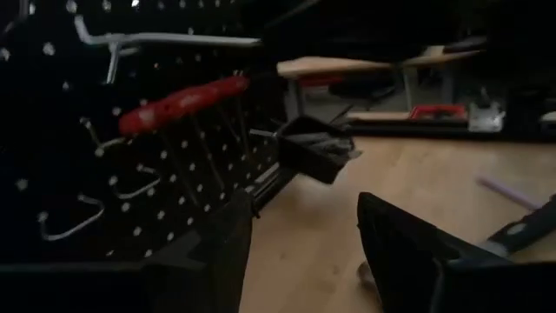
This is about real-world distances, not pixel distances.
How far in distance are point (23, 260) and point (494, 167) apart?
2.018ft

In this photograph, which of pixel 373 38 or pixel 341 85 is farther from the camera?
pixel 341 85

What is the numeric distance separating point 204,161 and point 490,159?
0.48 m

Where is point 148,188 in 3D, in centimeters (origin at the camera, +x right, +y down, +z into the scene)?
(-15.0, 3.3, 32.0)

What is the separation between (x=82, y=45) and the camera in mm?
258

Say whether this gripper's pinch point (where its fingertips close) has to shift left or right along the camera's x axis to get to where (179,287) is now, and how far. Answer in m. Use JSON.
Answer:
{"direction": "left", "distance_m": 0.026}

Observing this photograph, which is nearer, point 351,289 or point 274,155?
point 351,289

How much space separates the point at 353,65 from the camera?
6.438ft

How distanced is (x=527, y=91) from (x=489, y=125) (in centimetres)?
8.3

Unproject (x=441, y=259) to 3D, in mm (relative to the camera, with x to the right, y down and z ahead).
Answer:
(35, 22, 60)

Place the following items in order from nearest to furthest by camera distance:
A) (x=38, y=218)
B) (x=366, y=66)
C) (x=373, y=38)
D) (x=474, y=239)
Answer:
1. (x=373, y=38)
2. (x=38, y=218)
3. (x=474, y=239)
4. (x=366, y=66)

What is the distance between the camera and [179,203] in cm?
35.8

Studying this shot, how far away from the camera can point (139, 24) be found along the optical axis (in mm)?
301

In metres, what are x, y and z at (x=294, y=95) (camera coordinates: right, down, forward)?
(0.137, -0.583, 2.572)

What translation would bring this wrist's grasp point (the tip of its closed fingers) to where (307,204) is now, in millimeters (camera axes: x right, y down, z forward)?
(34, 56, 353)

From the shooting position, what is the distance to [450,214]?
378 millimetres

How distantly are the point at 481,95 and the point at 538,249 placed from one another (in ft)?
1.63

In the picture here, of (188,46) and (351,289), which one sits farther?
(188,46)

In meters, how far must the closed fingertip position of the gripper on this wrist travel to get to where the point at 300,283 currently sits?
0.24

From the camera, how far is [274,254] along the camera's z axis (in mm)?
370

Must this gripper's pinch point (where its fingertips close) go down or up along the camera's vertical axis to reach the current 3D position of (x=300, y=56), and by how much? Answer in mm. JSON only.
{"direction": "up", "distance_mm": 80}

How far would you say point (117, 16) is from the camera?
282mm

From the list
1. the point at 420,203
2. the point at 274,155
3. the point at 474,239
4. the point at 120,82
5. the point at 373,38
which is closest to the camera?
the point at 373,38

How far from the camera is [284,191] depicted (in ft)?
1.68

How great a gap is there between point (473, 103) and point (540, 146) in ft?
0.65

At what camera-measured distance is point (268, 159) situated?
20.06 inches

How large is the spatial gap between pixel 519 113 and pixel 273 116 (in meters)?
0.45
